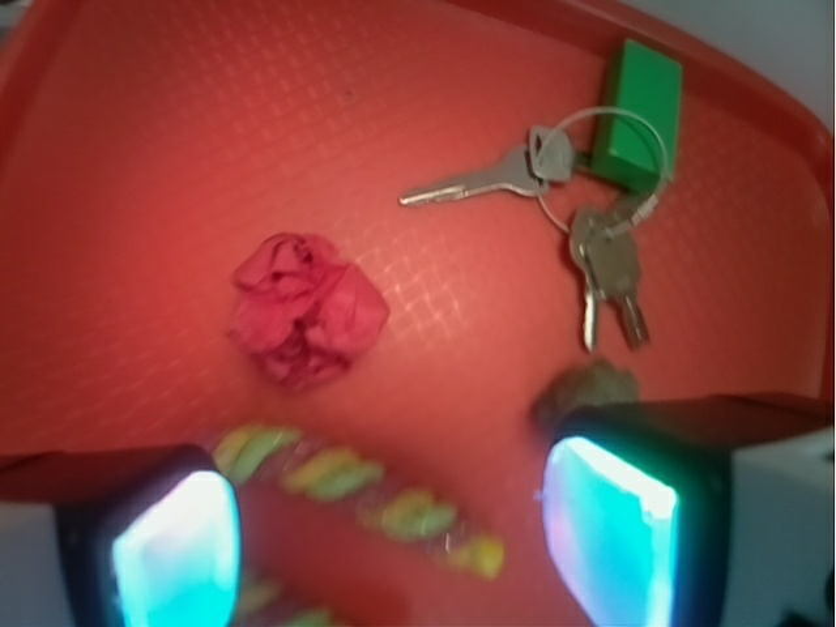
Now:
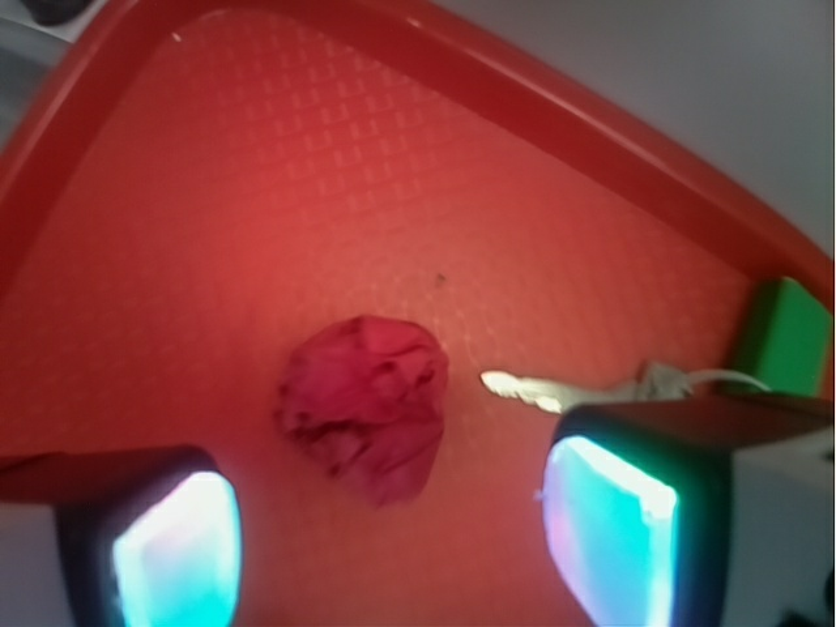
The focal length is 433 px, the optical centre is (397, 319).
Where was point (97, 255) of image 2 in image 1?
[70, 133]
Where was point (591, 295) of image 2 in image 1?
[472, 87]
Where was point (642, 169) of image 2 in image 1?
out of view
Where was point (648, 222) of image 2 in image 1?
[506, 27]
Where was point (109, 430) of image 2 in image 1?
[101, 264]
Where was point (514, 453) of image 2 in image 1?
[438, 217]
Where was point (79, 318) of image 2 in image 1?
[62, 183]
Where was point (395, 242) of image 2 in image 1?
[306, 74]
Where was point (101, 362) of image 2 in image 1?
[86, 212]
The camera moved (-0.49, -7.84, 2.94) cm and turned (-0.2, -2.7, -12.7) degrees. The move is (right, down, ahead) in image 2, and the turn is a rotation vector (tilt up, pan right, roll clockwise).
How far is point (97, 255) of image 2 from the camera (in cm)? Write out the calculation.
In image 1: (70, 133)
Lens distortion: too large to triangulate
Depth by eye ≈ 13.3 cm
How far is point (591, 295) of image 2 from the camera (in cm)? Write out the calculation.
In image 1: (472, 87)
Lens distortion: small
With the camera's turn undone = (472, 87) rotated by (0.2, 2.7, 12.7) degrees = (543, 107)
Parallax in y = 107 − 295 = -188 px
Pixels from centre = 107 − 319 = -212 px
Depth = (focal length × move down − pixels from centre × move ahead) ÷ parallax = (433 × (-7.84) − (-212) × 2.94) ÷ (-188) = (-3394.72 − (-623.28)) ÷ (-188) = -2771.44 ÷ (-188) = 14.7 cm
